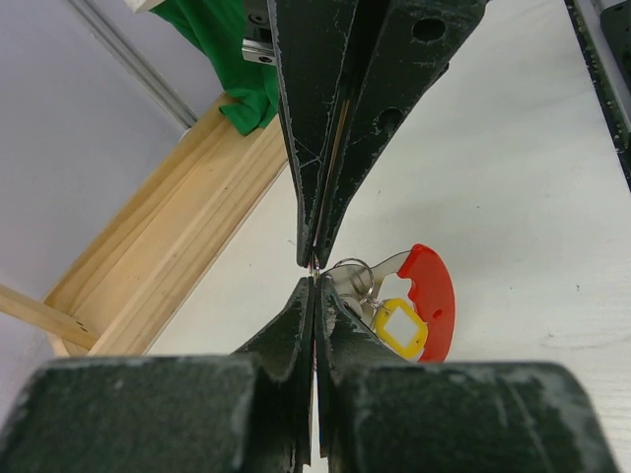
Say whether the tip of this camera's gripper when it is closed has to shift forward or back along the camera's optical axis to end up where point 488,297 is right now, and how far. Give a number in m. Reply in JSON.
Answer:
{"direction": "forward", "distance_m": 0.136}

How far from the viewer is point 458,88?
0.448 m

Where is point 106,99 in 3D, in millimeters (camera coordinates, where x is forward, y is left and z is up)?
(719, 405, 258)

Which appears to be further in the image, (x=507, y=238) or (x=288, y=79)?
(x=507, y=238)

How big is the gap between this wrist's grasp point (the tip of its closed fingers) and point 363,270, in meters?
0.034

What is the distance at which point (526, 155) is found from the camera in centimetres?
34.4

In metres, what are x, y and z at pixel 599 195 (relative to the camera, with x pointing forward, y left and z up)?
(0.288, -0.211, 0.030)

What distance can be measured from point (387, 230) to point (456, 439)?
35.0cm

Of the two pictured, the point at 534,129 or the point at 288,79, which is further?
the point at 534,129

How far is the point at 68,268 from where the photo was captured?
1.902 ft

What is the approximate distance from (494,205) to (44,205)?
2.113 feet

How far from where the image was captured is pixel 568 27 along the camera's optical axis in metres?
0.416

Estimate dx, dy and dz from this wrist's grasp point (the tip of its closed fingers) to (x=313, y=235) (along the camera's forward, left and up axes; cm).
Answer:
(0.6, 0.1, 1.9)

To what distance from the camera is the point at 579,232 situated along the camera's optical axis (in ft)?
0.920

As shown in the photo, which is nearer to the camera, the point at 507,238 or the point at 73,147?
the point at 507,238

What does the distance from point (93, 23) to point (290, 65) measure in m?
0.804

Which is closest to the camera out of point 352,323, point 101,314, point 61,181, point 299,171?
point 352,323

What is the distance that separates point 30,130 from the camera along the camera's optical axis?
0.597 metres

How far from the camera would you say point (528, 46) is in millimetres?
430

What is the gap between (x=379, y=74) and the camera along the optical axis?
10.3cm

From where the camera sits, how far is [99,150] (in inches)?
27.19

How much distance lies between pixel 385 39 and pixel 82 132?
73.3cm

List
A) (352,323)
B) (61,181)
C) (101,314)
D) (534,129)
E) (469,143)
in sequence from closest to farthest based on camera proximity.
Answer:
1. (352,323)
2. (534,129)
3. (469,143)
4. (101,314)
5. (61,181)

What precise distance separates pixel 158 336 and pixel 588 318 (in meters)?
0.428

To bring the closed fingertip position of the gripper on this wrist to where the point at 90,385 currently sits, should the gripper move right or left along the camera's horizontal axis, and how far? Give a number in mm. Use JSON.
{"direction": "left", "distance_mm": 17}

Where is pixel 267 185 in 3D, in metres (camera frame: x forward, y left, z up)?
(0.522, 0.073, 0.068)

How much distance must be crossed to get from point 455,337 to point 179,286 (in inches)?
12.83
